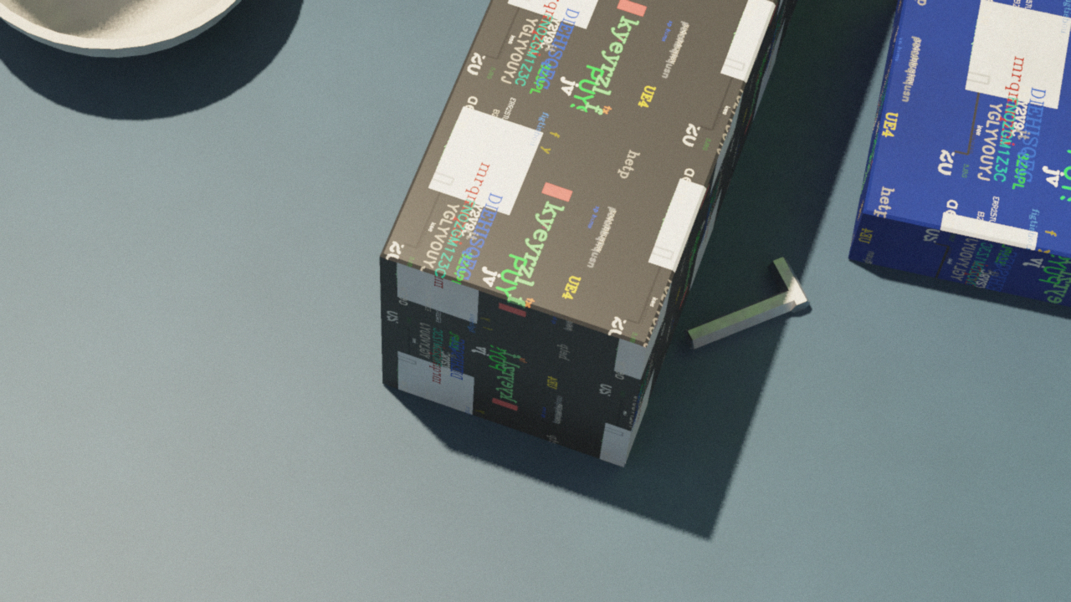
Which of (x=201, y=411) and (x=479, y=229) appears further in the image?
(x=201, y=411)

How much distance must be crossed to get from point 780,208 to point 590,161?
10.2 centimetres

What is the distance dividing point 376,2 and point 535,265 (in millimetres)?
152

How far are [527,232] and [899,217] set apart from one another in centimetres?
11.7

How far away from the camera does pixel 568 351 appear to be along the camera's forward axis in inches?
26.19

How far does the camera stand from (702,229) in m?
0.705

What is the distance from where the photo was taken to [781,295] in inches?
28.96

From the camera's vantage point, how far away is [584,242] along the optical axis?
65.9cm

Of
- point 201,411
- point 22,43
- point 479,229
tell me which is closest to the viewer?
point 479,229

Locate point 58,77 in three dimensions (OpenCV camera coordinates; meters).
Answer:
(-0.135, -0.064, 0.762)

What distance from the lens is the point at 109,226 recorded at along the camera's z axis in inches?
29.23

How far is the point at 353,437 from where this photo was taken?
71.8 cm

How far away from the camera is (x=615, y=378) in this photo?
66.9 centimetres

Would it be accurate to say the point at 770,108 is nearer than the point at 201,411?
No

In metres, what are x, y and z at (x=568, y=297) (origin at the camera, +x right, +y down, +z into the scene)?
(0.008, -0.001, 0.652)

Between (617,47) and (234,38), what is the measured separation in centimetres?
13.8

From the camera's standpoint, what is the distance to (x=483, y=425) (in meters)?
0.721

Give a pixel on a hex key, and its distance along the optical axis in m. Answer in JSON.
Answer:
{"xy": [755, 310], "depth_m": 0.733}
